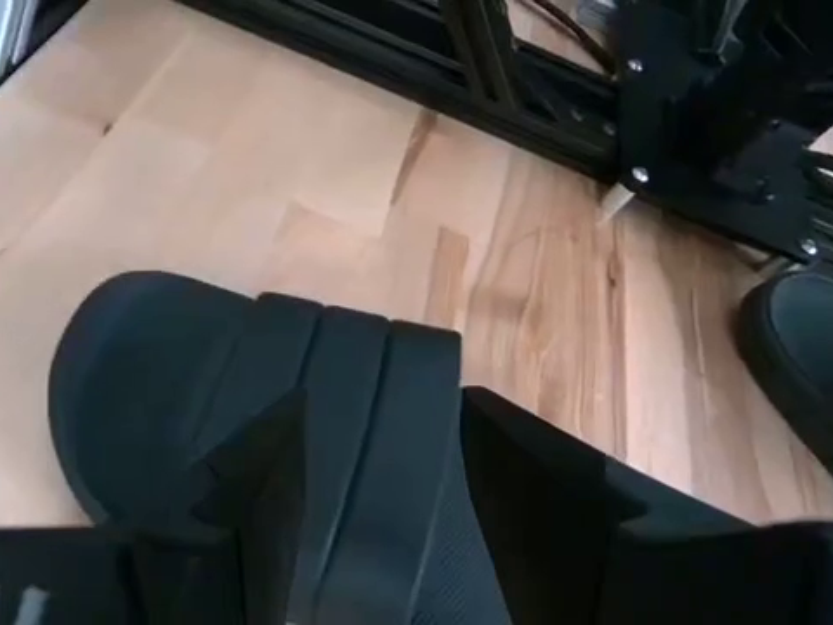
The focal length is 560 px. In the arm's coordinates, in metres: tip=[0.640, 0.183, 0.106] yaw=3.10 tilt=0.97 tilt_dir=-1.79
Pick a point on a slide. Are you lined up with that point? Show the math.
Slide: pixel (353, 403)
Spot straight below the gripper: (338, 472)
Gap right in the picture ≈ 0.003 m
Gap up in the picture ≈ 0.018 m
Picture right, in the arm's axes = (cos(yaw), sin(yaw)) = (cos(3.10), sin(3.10)) = (-0.999, 0.042)
Picture up, in the arm's axes = (-sin(yaw), cos(yaw)) = (-0.042, -0.999)
Move = gap right × picture right + gap up × picture up = 0.003 × (-0.999, 0.042) + 0.018 × (-0.042, -0.999) = (-0.004, -0.018) m
Goal = tip + move = (0.640, 0.183) + (-0.004, -0.018) = (0.636, 0.165) m
Length of the move = √((-0.004)² + (-0.018)²) = 0.018 m
Lined up (within 0.02 m)? 0.018 < 0.02, so yes
